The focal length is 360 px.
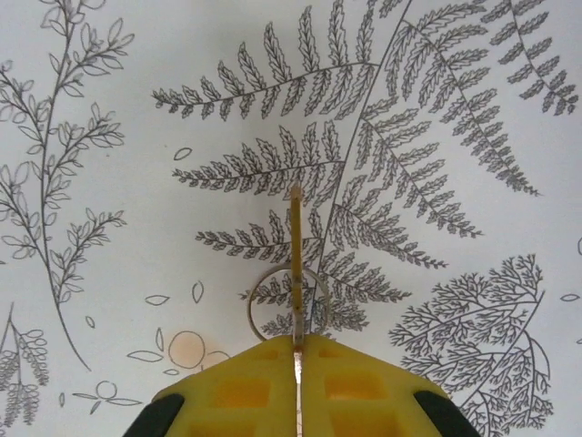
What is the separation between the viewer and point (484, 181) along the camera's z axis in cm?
9.4

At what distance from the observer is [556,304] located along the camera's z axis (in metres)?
0.101

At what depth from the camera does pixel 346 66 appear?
87 millimetres

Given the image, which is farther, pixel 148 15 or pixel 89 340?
pixel 89 340

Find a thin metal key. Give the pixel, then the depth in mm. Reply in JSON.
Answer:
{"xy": [296, 246], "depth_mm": 97}

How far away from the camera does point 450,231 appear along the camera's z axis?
0.097 m

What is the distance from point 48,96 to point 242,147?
2.02 inches

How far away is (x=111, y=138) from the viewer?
0.303 feet

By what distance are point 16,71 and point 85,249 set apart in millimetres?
48

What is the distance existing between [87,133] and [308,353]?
0.079 meters

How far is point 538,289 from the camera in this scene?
0.330ft

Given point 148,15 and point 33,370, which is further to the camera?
point 33,370

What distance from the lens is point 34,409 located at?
0.112m

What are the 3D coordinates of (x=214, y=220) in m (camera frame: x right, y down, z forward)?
(-0.022, 0.001, 0.097)

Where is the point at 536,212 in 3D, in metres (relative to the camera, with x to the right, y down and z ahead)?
(0.066, -0.002, 0.095)

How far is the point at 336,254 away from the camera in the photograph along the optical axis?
9.9 cm

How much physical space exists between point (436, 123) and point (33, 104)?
4.09 inches
